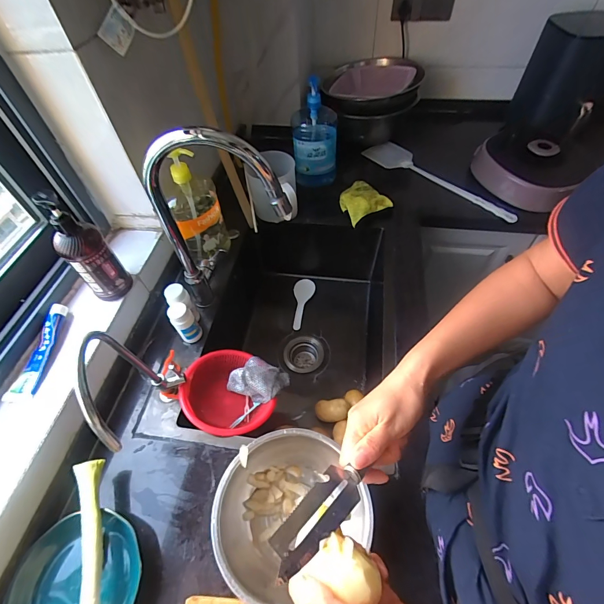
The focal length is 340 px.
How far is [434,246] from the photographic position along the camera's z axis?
964 millimetres

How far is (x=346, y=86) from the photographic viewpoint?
1.07 meters

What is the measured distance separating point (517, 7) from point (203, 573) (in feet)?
5.59

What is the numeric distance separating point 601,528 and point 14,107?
2.720ft

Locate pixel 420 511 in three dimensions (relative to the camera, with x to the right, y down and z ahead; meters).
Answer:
(0.172, 0.302, 0.485)

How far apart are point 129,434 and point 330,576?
46.9 cm

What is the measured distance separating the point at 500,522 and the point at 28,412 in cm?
64.0

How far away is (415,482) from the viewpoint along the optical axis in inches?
19.66

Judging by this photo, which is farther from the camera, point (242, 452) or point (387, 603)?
point (242, 452)

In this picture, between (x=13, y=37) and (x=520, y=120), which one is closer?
(x=13, y=37)

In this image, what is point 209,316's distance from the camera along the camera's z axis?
0.72m

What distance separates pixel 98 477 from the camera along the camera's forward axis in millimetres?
499

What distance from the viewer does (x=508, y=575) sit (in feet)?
0.97

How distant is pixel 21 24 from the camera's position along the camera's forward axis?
47.9 cm

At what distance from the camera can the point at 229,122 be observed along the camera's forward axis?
1.06 m

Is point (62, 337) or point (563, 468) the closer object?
point (563, 468)

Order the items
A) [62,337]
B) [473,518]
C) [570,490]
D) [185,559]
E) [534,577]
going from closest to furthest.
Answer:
[570,490] → [534,577] → [473,518] → [185,559] → [62,337]

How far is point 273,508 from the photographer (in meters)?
0.50

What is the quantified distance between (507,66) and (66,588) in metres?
1.79

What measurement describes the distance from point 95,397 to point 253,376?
11.01 inches

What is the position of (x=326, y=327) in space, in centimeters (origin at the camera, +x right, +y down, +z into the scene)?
(6.8, 7.1, 92.3)

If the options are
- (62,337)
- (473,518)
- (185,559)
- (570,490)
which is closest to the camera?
(570,490)

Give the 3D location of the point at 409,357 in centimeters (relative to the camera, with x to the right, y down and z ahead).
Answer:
(12.0, 6.2, 37.3)
